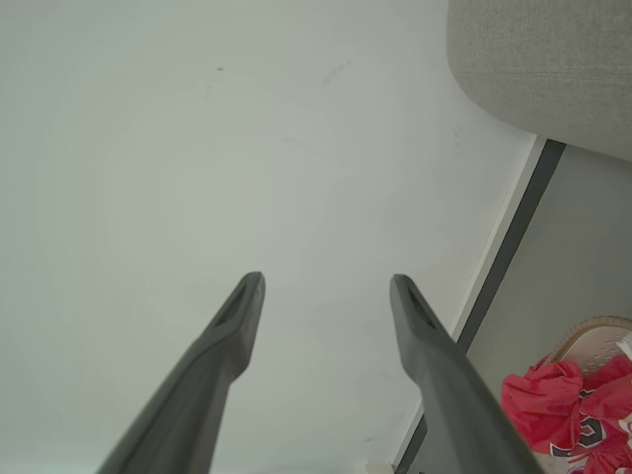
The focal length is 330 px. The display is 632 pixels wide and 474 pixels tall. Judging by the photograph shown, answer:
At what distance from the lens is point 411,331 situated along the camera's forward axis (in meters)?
0.08

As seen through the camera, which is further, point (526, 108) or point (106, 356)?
point (106, 356)

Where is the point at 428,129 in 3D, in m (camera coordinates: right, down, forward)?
(0.188, -0.181, 0.543)

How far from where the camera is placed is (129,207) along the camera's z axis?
55.7 cm

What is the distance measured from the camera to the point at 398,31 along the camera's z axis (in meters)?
0.48

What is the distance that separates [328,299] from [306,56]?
44.1cm

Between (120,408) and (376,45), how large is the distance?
946 mm

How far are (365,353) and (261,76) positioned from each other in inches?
24.10

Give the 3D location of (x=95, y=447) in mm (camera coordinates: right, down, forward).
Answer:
(-595, 564, 813)

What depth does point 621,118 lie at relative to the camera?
0.19 meters

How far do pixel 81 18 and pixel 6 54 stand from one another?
4.74 inches

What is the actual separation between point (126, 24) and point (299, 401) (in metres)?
0.83

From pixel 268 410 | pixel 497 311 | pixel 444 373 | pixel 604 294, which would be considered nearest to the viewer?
pixel 444 373

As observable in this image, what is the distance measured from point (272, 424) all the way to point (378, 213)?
642 mm

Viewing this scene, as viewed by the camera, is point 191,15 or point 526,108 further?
point 191,15

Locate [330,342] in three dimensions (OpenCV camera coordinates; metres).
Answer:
(0.031, 0.243, 0.723)

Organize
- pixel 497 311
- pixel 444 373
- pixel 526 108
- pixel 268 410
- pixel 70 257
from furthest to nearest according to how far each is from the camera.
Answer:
pixel 268 410 > pixel 497 311 > pixel 70 257 > pixel 526 108 > pixel 444 373

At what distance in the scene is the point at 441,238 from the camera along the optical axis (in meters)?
0.63

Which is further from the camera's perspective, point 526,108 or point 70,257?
point 70,257

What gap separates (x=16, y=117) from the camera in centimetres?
48.3

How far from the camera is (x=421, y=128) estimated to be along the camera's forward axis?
0.54 m

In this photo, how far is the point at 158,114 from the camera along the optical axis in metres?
0.50

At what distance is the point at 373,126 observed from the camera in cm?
53.4
